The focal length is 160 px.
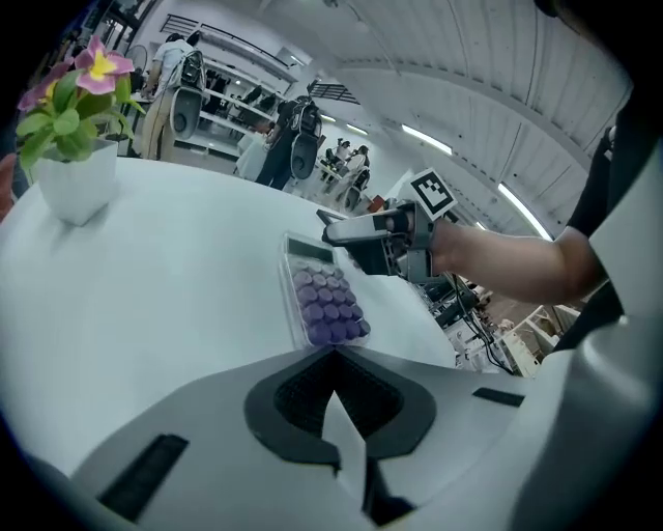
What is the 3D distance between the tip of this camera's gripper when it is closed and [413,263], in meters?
0.155

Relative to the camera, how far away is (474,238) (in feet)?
0.592

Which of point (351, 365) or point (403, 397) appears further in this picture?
point (351, 365)

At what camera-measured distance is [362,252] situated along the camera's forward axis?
0.861ft

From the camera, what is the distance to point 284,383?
6.2 cm

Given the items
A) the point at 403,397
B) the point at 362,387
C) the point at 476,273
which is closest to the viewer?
the point at 403,397

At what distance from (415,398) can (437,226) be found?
0.669 feet

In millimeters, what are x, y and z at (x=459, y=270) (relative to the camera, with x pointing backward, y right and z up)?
(-204, 199, 3)

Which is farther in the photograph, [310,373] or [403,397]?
[310,373]

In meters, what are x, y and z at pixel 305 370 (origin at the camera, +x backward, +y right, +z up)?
(-0.075, -0.014, -0.052)

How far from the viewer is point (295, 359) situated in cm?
8.5

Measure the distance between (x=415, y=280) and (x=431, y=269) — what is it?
29 millimetres

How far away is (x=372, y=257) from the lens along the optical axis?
258 millimetres

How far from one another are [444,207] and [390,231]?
0.268 feet

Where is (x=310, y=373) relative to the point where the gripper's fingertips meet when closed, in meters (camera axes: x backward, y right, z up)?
(0.032, -0.019, -0.003)

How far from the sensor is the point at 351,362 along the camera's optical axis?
8.4 cm

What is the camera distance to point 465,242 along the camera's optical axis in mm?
185

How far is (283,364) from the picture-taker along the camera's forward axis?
7.8cm

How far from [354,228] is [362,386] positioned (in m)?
0.173

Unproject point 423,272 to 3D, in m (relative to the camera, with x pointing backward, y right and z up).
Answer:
(-0.201, 0.129, 0.000)

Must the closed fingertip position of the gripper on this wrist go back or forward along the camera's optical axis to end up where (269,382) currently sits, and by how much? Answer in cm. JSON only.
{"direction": "back", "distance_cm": 4.9}

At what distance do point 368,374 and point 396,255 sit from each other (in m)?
0.202

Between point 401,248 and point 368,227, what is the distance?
70mm

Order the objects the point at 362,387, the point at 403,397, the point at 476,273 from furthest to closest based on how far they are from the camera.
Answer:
the point at 476,273, the point at 362,387, the point at 403,397

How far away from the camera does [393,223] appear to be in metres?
0.192
